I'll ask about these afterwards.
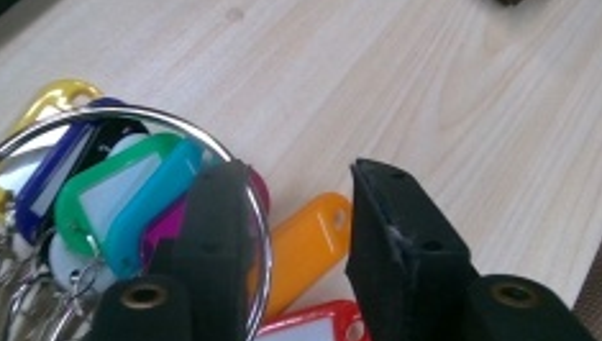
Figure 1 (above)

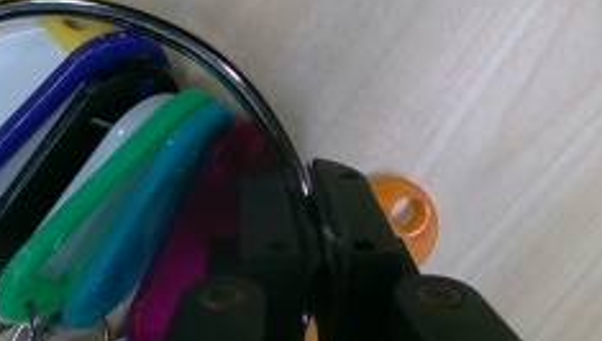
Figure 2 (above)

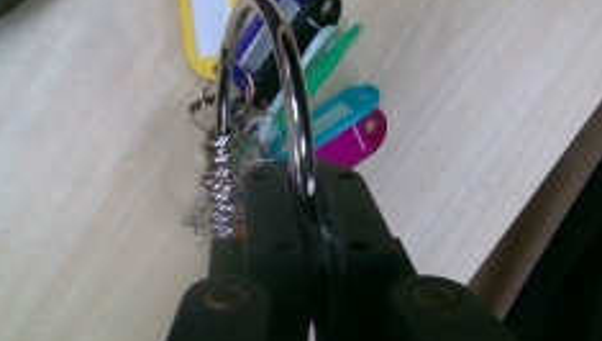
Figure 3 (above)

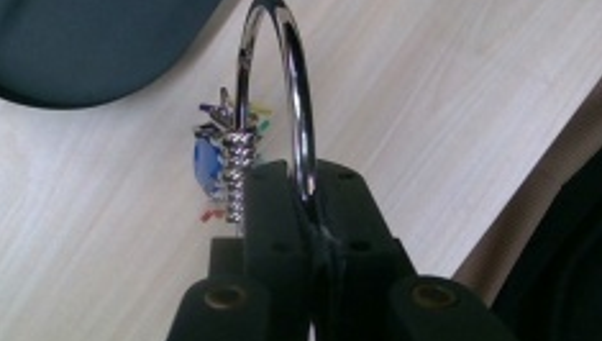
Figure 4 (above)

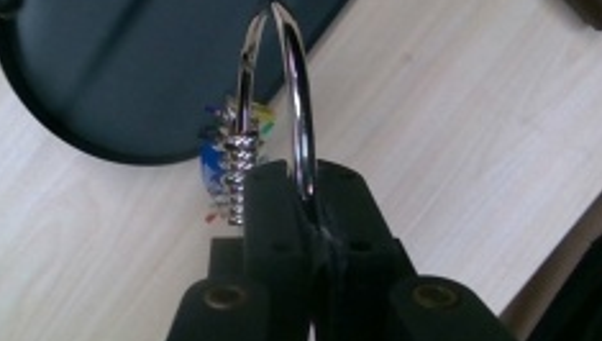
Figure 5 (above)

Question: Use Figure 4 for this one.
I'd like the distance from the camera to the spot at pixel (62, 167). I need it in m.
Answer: 0.288 m.

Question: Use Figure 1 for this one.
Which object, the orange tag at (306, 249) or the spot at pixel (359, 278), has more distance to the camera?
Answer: The orange tag at (306, 249).

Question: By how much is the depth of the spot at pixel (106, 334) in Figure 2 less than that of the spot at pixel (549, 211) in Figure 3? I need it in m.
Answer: 0.212 m.

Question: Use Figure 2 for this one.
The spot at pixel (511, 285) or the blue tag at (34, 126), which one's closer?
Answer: The blue tag at (34, 126).

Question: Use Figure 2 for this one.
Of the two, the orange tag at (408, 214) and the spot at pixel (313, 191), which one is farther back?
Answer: The orange tag at (408, 214).

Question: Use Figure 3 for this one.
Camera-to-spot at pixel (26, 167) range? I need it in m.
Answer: 0.192 m.

